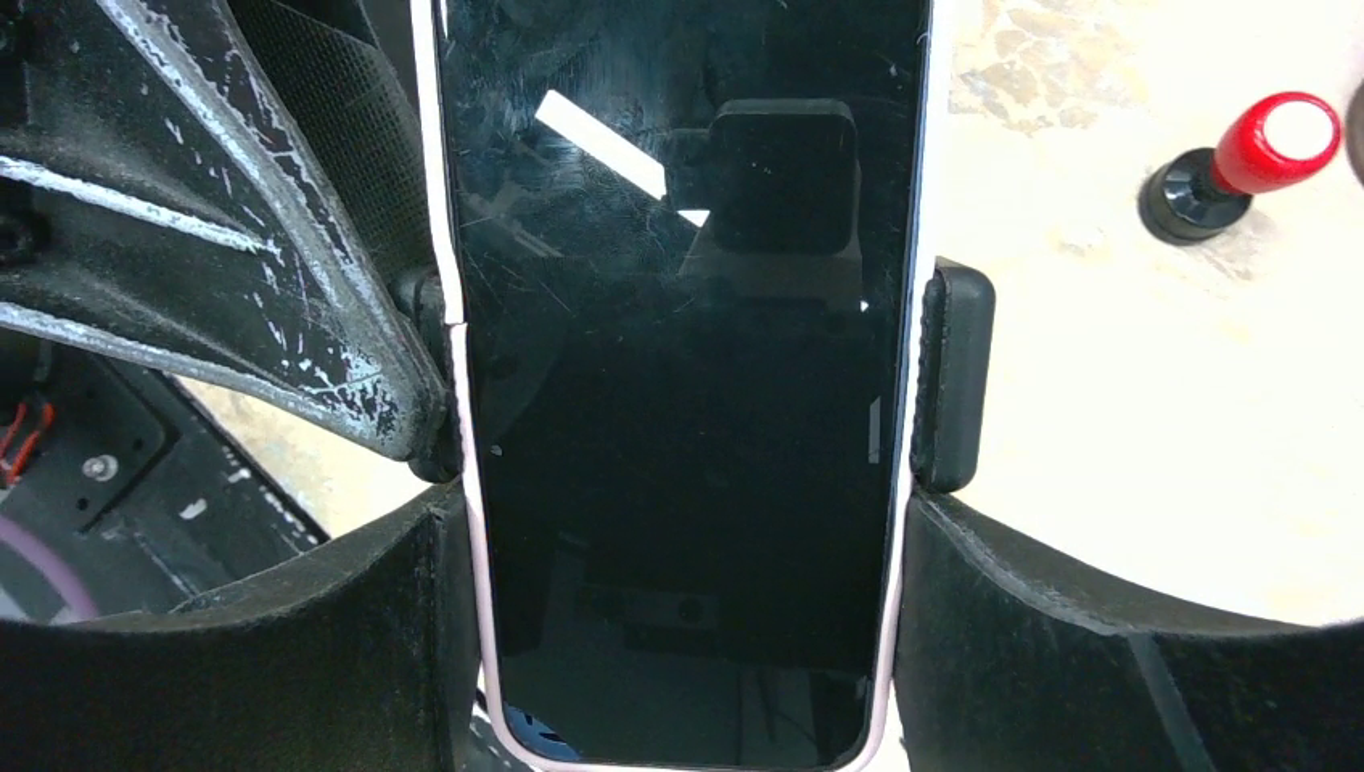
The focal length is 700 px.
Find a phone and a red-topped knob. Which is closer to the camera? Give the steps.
Phone: pixel (674, 140), depth ≈ 10.2 cm
Red-topped knob: pixel (1281, 143), depth ≈ 26.2 cm
Depths: 10.2 < 26.2
Answer: phone
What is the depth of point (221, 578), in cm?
35.0
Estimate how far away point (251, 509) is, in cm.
35.5
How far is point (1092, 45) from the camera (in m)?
0.349
